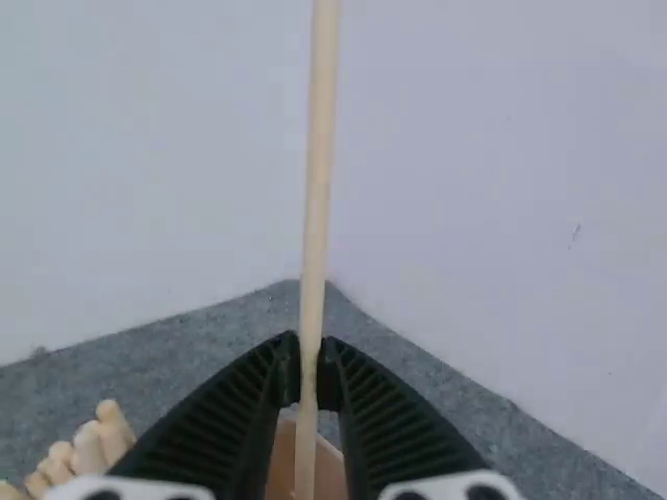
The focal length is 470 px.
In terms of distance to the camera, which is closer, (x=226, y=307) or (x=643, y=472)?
(x=643, y=472)

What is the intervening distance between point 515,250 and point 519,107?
116mm

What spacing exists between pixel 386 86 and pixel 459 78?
0.079m

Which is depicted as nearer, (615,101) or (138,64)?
(615,101)

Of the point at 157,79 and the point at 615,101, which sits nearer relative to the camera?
the point at 615,101

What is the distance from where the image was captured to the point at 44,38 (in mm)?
346

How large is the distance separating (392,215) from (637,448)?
0.290m

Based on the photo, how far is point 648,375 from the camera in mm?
350

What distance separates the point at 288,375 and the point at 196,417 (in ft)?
0.094

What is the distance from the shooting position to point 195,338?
0.482 meters

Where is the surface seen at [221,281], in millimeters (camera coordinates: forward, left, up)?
(539, 140, -36)

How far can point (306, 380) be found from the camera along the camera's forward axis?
12.3 cm

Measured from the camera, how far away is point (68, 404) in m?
0.383

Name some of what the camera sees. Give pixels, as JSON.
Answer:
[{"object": "chopstick", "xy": [318, 156]}]

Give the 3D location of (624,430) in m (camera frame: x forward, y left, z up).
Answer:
(0.375, -0.224, -0.144)

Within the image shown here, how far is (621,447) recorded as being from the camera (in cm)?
38.3

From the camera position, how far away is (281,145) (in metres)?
0.513

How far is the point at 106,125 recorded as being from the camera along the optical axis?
39.7 centimetres
